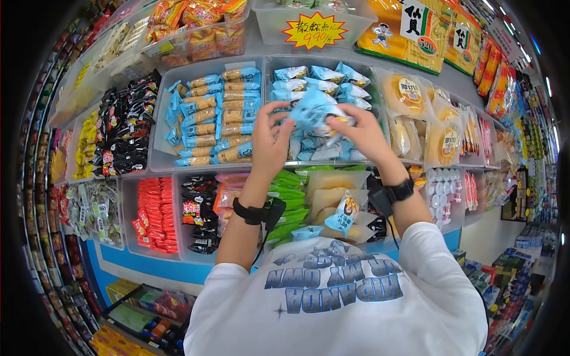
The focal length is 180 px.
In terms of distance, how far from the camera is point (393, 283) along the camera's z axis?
199mm

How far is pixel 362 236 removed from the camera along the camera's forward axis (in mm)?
457

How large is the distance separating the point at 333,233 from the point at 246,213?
0.224 meters

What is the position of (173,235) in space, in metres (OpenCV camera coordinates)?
(-0.433, 0.185, 0.532)

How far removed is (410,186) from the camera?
0.981 ft

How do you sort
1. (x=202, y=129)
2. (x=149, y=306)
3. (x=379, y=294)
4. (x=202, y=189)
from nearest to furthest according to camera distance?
(x=379, y=294) → (x=202, y=129) → (x=202, y=189) → (x=149, y=306)

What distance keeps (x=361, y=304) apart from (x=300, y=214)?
0.341 metres

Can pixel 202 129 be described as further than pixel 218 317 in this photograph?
Yes

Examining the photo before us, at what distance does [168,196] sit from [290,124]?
511 millimetres

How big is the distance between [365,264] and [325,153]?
26.0cm

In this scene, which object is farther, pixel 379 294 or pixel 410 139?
pixel 410 139

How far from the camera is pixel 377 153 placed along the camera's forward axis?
0.299 meters

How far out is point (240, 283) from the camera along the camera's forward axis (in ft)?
0.879

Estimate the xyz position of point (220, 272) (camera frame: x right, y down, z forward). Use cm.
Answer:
(-14.8, 17.8, 31.5)

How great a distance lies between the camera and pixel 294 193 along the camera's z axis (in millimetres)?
492

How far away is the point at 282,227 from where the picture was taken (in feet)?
1.655

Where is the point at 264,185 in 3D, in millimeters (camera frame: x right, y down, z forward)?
(-54, 3, 331)

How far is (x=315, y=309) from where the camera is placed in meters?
0.201

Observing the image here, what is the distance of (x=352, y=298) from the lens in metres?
0.196

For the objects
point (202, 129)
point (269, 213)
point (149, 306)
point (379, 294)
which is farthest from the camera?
point (149, 306)

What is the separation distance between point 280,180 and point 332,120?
0.226 metres

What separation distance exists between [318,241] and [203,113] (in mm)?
440
